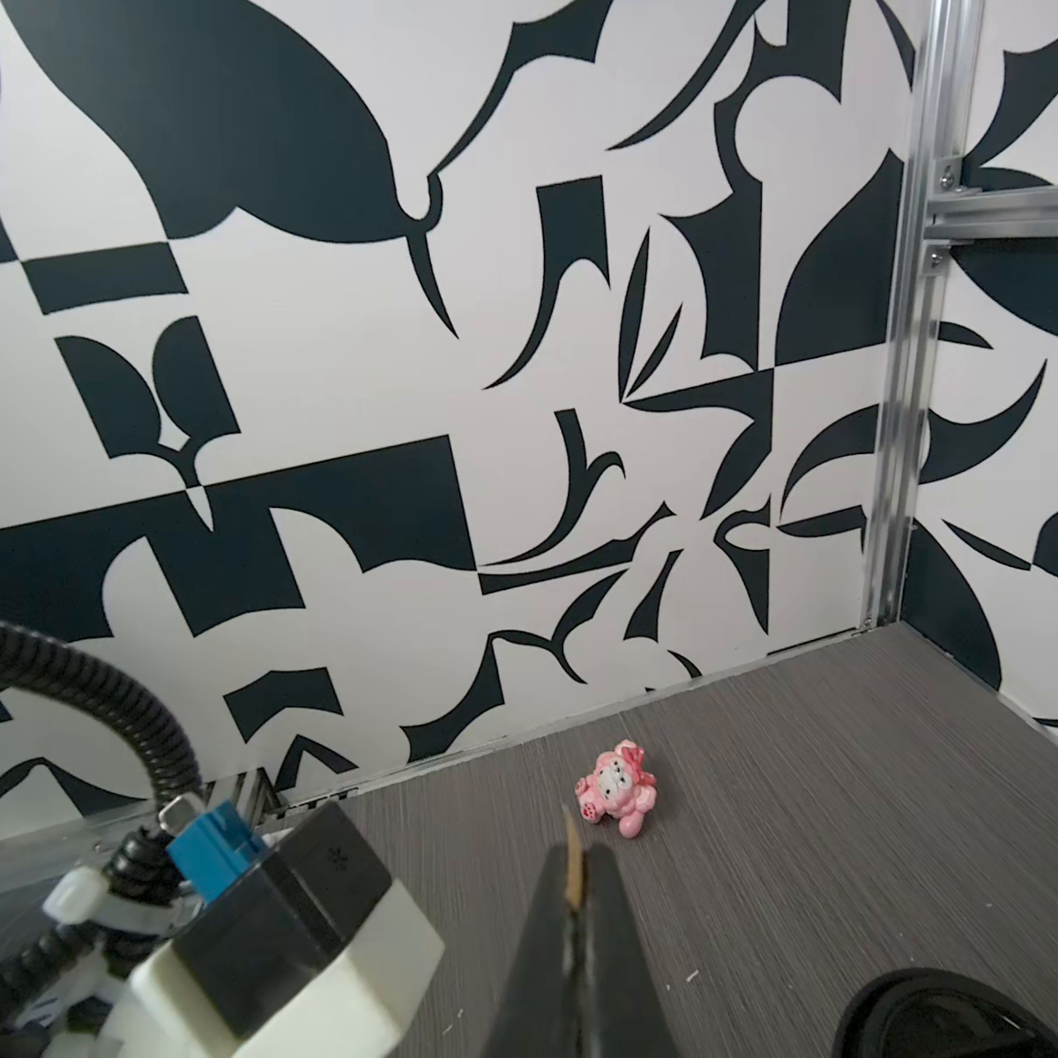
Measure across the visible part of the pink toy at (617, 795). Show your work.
Actual size ≈ 5.8 cm
Endpoints: (594, 822), (641, 768)
Apparent size = √((641 - 594)² + (822 - 768)²) = 72 px
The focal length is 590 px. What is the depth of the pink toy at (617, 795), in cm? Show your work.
Depth = focal length × actual size / apparent size = 590 × 5.8 / 72 = 47.5 cm
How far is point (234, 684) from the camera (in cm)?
57.7
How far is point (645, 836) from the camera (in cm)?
49.2
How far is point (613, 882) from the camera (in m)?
0.082
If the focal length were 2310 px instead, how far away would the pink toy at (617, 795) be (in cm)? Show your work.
Depth = focal length × actual size / apparent size = 2310 × 5.8 / 72 = 186.1 cm
